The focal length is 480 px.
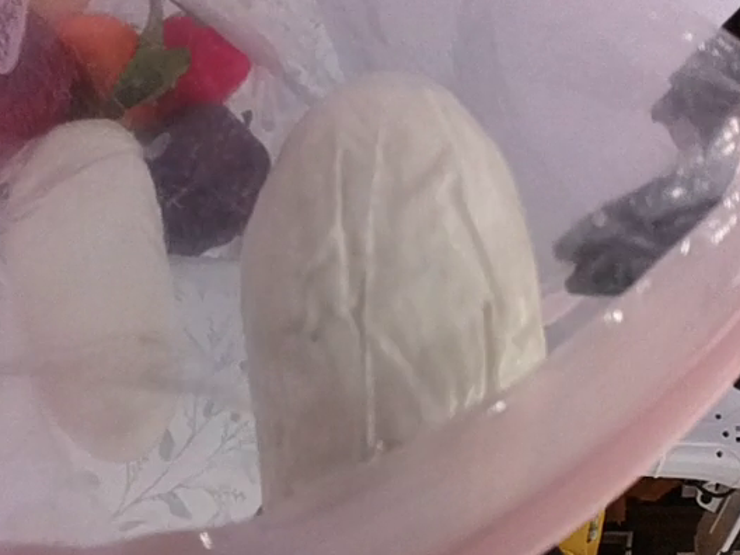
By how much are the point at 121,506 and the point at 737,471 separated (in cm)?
43.8

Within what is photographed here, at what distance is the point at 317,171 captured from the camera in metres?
0.069

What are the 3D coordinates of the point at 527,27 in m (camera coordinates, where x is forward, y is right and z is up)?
(0.406, 0.152, 0.245)

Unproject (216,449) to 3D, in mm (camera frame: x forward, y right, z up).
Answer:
(288, -101, -112)

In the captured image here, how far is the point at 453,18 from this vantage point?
17.20 inches

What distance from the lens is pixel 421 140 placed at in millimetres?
67

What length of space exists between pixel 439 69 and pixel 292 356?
465mm

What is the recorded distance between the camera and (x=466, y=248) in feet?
0.220

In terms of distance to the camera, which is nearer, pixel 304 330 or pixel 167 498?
pixel 304 330

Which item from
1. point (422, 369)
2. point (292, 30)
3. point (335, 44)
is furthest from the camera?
point (335, 44)

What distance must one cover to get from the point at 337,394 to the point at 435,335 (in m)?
0.016

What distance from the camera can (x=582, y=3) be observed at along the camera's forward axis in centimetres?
37.5

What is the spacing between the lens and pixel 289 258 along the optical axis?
69 mm

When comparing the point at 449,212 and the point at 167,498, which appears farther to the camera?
the point at 167,498

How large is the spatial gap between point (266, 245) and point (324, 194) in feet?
0.038

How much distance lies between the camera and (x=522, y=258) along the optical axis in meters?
0.070

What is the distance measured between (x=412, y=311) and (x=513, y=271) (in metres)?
0.016

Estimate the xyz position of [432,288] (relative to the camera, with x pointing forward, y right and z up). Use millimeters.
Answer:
(66, 9, -1)

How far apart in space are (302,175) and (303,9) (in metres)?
0.430

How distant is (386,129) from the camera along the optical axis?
2.65 inches

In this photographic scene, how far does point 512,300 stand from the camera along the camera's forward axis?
0.068 metres

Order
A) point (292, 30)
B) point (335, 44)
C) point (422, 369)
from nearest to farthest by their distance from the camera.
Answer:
point (422, 369) → point (292, 30) → point (335, 44)

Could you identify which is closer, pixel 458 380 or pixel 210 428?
pixel 458 380
